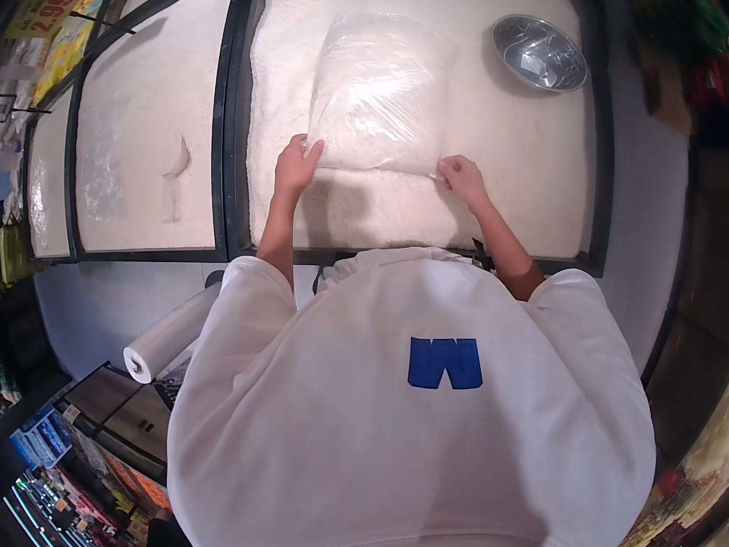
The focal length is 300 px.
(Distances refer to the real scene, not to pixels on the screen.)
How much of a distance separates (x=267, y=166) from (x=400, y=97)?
0.953 ft

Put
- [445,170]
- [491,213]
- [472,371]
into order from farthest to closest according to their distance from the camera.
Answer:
[445,170] → [491,213] → [472,371]

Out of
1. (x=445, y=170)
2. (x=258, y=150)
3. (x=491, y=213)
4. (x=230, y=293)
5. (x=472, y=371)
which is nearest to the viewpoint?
(x=472, y=371)

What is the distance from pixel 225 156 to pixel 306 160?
200 millimetres

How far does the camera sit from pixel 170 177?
58.5 centimetres

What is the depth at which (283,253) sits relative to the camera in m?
0.424

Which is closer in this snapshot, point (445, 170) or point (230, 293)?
point (230, 293)

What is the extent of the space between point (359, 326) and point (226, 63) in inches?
23.91

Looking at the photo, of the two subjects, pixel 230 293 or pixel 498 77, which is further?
pixel 498 77

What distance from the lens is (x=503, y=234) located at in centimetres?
41.4

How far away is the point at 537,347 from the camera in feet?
0.695

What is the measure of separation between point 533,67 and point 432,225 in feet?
1.401

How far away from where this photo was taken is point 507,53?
1.481 feet

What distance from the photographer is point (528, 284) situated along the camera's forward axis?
37.6 cm

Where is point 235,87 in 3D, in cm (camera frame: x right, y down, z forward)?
(-26.6, -37.6, 48.2)

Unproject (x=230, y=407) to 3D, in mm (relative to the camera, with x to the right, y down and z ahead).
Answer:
(-87, 85, 166)

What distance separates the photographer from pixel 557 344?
0.703 ft

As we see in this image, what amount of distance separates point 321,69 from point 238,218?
0.333m

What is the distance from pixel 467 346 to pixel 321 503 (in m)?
0.152

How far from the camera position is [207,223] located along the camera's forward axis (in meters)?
0.618

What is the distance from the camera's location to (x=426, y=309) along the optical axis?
0.266m

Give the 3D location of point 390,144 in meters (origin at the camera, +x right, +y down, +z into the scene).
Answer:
(0.044, -0.224, 0.489)
